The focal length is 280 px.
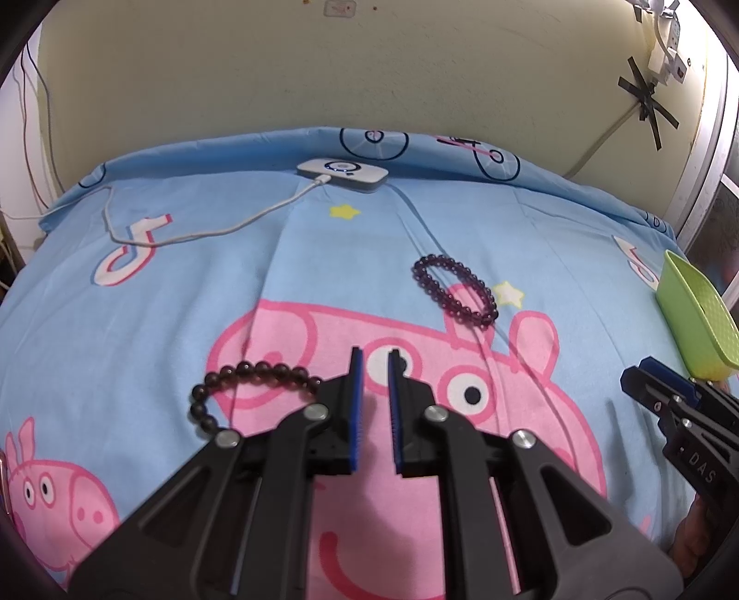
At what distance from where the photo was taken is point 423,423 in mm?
74

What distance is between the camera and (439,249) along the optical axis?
0.22m

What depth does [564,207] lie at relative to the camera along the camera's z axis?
31.6 cm

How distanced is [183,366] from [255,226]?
0.436 feet

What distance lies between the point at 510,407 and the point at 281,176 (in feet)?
0.98

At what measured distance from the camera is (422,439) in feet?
0.23

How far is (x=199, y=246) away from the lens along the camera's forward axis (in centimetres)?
19.7

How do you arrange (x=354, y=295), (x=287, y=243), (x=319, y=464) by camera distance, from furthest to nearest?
1. (x=287, y=243)
2. (x=354, y=295)
3. (x=319, y=464)

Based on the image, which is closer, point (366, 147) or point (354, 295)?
point (354, 295)

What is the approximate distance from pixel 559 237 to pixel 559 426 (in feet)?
0.75

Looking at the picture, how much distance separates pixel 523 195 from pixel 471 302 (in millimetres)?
223

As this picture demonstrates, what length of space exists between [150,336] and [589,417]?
275mm

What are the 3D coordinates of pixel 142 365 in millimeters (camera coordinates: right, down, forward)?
(-133, 42, 121)

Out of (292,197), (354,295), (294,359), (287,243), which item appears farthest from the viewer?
(292,197)

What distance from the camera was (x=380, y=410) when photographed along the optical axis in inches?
5.03

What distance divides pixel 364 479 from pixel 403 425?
53 millimetres

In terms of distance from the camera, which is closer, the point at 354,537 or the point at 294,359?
the point at 354,537

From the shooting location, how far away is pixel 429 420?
2.91 inches

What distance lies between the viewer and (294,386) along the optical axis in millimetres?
131

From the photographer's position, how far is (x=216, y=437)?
0.06m

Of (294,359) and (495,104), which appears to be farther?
(495,104)

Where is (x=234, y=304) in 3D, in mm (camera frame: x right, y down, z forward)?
(-85, 7, 161)

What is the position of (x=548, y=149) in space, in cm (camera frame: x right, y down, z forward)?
(26.0, -21.2, 32.3)
